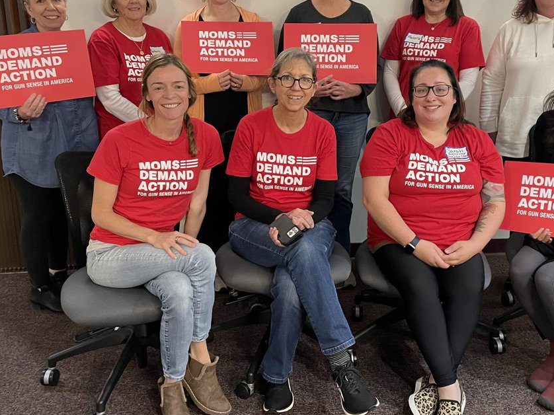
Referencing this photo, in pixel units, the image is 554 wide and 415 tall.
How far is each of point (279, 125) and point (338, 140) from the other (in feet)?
2.37

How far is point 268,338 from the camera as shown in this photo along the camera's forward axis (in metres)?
2.38

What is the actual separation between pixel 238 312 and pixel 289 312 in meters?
0.92

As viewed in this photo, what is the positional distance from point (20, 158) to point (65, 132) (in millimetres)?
259

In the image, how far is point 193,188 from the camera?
2.23 metres

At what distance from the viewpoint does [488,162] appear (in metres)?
2.18

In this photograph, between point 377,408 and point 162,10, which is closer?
point 377,408

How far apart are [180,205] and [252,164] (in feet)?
1.14

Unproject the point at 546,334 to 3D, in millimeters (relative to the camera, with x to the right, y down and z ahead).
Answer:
(1146, 542, 2206)

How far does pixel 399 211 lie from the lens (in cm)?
223

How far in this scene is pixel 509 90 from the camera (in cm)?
283

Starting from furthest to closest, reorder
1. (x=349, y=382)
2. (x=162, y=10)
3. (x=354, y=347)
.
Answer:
(x=162, y=10) → (x=354, y=347) → (x=349, y=382)

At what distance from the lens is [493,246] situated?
11.9ft

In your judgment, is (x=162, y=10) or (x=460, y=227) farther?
(x=162, y=10)

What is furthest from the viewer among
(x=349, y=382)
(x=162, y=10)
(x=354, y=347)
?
(x=162, y=10)

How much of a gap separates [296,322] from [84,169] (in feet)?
3.52

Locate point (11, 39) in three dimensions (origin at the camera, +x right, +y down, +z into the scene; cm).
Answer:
(-126, -81, 260)

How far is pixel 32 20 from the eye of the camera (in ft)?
10.2

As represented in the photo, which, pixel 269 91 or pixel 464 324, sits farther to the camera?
pixel 269 91

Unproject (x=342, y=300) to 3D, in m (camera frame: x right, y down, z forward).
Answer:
(0.38, 0.53, 3.06)

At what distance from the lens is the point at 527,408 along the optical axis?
2109 millimetres

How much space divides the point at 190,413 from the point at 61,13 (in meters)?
2.01

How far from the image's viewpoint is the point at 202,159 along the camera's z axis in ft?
7.27
